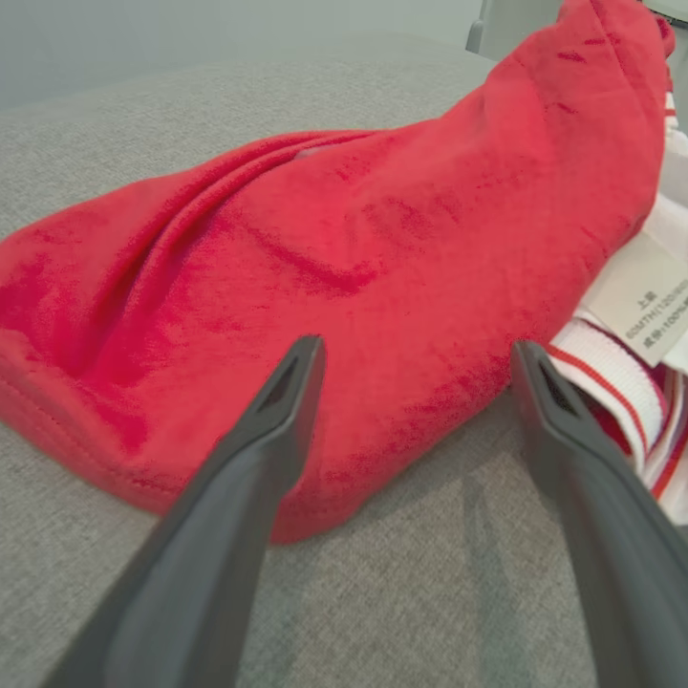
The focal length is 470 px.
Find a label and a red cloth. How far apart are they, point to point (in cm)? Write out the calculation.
Label: at (647, 299), depth ≈ 13.2 cm
Red cloth: at (418, 242), depth ≈ 14.4 cm
Offset across the image ≈ 6.7 cm
Depth offset = 14.4 − 13.2 = 1.2 cm
Straight-line distance = √(offset across the image² + depth offset²) = √(6.7² + 1.2²) = 6.8 cm
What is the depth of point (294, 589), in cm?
11.5
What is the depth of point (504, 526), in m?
0.140
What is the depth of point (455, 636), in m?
0.118
